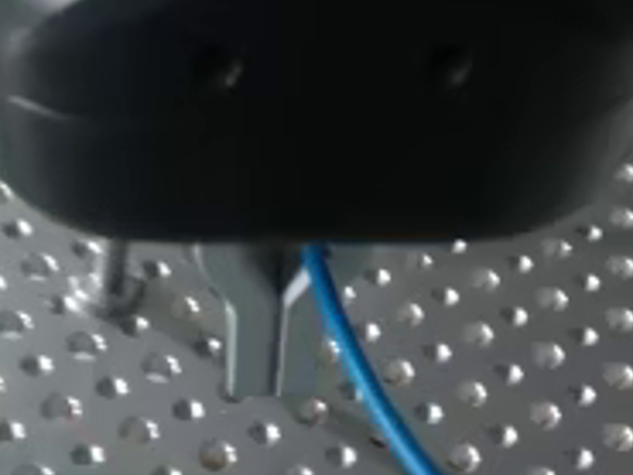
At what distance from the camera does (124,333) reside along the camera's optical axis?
0.267 meters

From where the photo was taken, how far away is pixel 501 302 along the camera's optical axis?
30.2cm

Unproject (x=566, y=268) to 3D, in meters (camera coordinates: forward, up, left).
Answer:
(0.317, -0.009, -0.073)

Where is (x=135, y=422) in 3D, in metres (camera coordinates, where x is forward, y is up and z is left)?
(0.252, -0.046, 0.045)

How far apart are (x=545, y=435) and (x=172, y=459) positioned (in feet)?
0.324

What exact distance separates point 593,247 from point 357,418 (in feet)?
0.333

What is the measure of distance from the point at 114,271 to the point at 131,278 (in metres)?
0.011

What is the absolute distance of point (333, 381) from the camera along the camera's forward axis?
0.272 m

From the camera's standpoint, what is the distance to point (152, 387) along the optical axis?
258 millimetres

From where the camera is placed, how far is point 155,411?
254 mm

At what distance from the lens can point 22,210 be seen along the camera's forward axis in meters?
0.284

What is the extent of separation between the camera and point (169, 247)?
28.7 centimetres

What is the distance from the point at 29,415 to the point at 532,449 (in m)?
0.129

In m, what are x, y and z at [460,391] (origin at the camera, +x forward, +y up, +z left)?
(0.283, -0.041, -0.038)

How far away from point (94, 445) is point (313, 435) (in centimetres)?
5.5

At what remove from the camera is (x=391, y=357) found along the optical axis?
0.282 metres

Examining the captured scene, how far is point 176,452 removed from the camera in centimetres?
24.8
